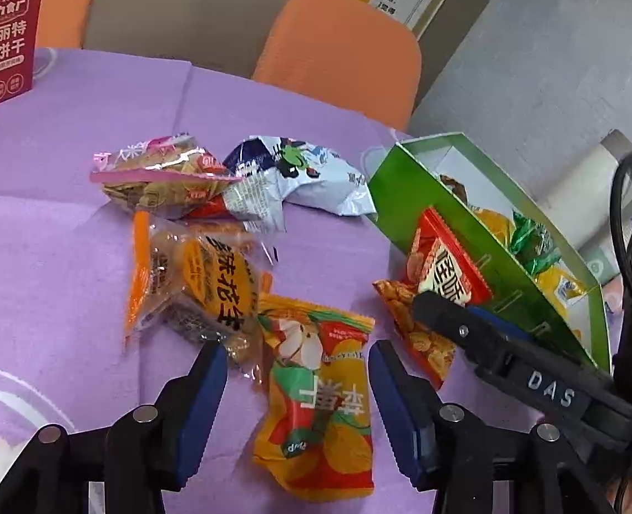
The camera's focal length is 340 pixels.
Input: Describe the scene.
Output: Several colourful snack packets lie on a purple-covered surface, next to an open box holding more packets. Black gripper fingers reach in from the bottom and right edges. Chair backs and a grey floor are visible behind.
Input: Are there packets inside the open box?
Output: Yes, there are several packets inside the open box.
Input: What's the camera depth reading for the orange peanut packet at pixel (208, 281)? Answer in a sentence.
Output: It's roughly 5.3 inches from the lens.
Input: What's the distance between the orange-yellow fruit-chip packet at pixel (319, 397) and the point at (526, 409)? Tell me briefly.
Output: Somewhere around 8.6 inches.
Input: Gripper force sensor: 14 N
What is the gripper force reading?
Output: The gripper force reading is 14 N.
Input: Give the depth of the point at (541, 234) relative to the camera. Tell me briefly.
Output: Maybe 9.3 inches.
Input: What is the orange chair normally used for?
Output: It is normally used for sitting on.
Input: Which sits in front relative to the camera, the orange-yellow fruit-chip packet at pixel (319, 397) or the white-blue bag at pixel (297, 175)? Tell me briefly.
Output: Should be the orange-yellow fruit-chip packet.
